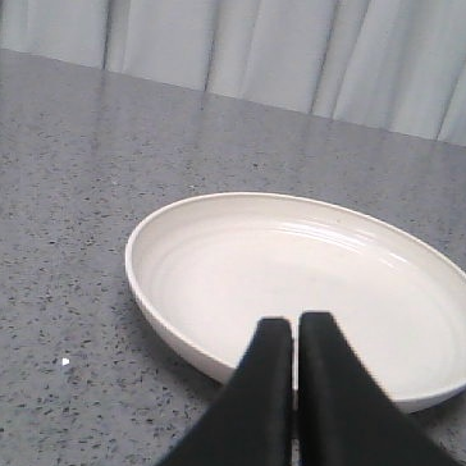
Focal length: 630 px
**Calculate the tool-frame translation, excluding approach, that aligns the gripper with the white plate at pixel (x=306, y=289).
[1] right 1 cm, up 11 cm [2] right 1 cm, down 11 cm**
[2]

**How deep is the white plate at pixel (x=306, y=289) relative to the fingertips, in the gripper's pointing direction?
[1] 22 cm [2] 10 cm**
[1]

